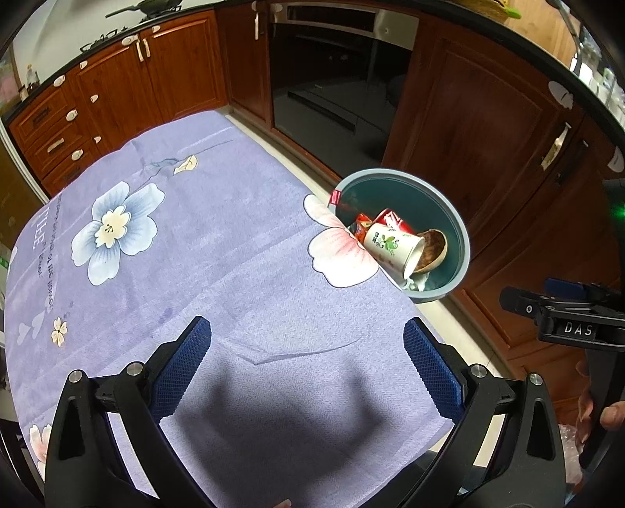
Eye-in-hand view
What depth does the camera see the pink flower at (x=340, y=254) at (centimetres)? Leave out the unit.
23.3

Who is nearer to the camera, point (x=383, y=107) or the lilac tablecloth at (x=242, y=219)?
lilac tablecloth at (x=242, y=219)

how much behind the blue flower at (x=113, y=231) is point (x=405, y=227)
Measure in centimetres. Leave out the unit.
14.7

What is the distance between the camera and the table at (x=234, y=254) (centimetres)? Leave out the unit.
22.9

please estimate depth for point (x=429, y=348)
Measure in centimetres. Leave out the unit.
8.3

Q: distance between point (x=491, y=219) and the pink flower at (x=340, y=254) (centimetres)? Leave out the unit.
44.3

